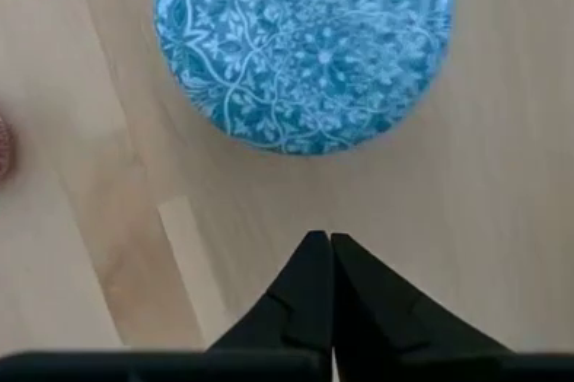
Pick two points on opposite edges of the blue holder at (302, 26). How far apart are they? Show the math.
Actual size ≈ 5.4 cm
Edges: (156, 34), (449, 34)
Size in the image = 449 - 156 = 293 px
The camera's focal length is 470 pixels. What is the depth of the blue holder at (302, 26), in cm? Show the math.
Distance from the camera = focal length × actual size / size in the image = 470 × 5.4 / 293 = 8.7 cm
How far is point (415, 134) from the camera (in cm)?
14.0
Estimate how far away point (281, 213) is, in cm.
13.9
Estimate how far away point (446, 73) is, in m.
0.139
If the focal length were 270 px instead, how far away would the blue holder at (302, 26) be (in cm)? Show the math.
Distance from the camera = focal length × actual size / size in the image = 270 × 5.4 / 293 = 5.0 cm
